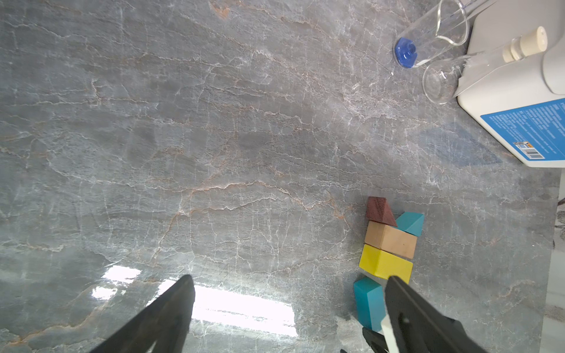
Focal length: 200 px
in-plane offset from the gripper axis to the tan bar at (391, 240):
right 130 millimeters / down 91 millimeters
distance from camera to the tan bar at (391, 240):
246 millimeters
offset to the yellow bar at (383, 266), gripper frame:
right 117 millimeters / down 113 millimeters / forward 105 millimeters
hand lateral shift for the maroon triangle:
right 115 millimeters
